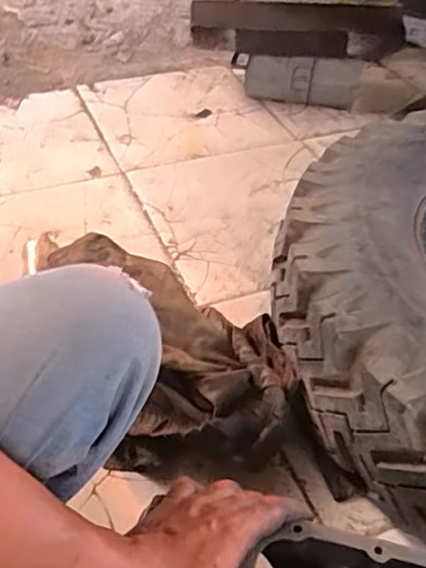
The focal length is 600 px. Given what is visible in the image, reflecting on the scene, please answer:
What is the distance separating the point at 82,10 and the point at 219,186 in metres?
1.019

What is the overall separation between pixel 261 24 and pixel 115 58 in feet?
1.441

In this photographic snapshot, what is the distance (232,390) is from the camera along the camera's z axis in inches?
28.23

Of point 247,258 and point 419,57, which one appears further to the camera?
point 419,57

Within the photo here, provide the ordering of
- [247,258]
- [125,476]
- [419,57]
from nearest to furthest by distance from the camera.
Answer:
1. [125,476]
2. [247,258]
3. [419,57]

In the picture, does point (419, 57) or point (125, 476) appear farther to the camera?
point (419, 57)

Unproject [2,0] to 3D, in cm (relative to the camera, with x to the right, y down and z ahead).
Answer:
(-66.8, -89.8, 186.7)

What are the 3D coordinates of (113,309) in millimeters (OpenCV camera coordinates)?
(-69, 18, 411)

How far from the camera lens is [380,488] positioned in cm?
64.0

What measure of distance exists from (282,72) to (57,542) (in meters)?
1.204

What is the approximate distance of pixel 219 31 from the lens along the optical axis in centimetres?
128.2

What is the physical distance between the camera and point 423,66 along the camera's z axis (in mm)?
1569

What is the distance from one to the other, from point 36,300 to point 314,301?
14.21 inches

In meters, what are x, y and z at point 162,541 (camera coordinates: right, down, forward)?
(-0.036, 0.179, 0.416)

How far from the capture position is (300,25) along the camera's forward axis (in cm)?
130.5

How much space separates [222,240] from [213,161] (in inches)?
9.95

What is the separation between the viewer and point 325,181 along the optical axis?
83.5cm

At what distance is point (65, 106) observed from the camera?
1.366m

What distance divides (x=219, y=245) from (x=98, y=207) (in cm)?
23.9

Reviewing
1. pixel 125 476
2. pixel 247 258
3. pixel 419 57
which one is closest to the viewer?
pixel 125 476

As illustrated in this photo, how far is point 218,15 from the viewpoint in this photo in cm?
135.9

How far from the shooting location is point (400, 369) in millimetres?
594
